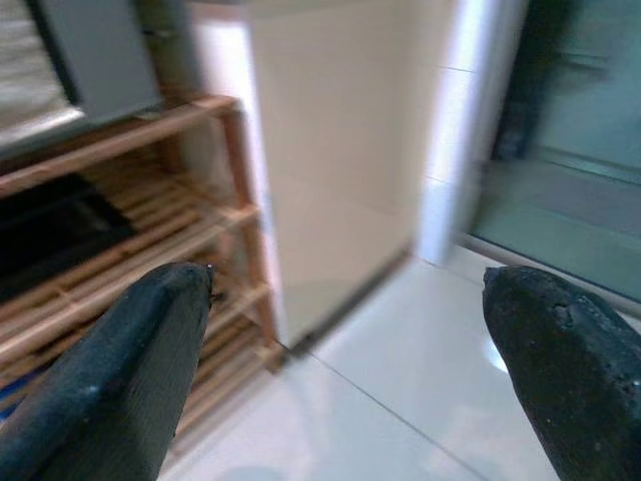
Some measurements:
Tell which is farther away: pixel <245, 446> or pixel <459, 203>.
=> pixel <459, 203>
Is pixel <82, 22> nearer the camera than pixel <207, 401>, or is it the reverse?
=> pixel <82, 22>
If I'm looking through this camera, how far away is pixel <140, 94>? Report lengths in mm. No need to be exact.
=> 468 mm
